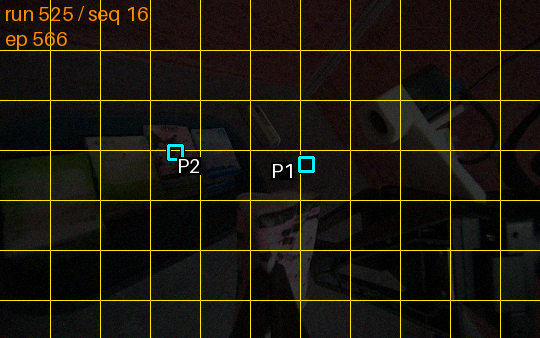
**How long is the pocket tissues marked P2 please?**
Approximately 0.077 metres.

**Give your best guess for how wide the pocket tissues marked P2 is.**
Approximately 0.050 metres.

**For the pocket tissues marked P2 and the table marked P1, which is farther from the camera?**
The table.

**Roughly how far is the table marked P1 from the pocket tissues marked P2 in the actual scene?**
Approximately 0.329 metres.

